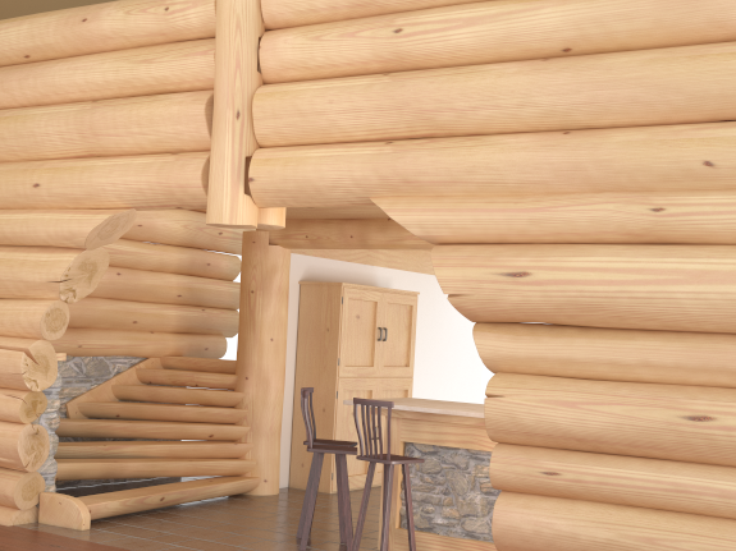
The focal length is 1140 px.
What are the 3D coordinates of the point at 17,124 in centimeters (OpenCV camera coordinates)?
(-306, -132, 979)

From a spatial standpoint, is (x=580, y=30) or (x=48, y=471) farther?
(x=48, y=471)

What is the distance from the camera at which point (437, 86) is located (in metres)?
7.70

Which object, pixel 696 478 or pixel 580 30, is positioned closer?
pixel 696 478

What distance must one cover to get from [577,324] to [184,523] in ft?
15.3

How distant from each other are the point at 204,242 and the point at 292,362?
1826 mm

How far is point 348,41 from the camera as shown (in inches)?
322

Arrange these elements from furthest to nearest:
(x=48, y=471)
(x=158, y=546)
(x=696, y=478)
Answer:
(x=48, y=471)
(x=158, y=546)
(x=696, y=478)

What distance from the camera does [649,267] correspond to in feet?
22.5

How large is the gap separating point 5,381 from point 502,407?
15.4 ft

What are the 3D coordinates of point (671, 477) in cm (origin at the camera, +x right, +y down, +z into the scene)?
(177, 118, 672)

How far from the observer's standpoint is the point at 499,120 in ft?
24.7

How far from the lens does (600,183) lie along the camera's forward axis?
7.13 metres

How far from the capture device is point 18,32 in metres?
9.93

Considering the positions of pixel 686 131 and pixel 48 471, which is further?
pixel 48 471

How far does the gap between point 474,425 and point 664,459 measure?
246cm

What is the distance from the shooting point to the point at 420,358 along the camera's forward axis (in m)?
15.8

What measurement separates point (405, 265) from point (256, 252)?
336cm

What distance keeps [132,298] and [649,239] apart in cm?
709

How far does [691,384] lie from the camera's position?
6854 millimetres

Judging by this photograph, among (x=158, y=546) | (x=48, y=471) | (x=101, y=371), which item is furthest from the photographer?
(x=101, y=371)

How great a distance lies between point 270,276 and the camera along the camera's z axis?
491 inches

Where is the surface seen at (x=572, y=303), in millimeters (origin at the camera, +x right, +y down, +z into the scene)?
(1250, 177, 7072)
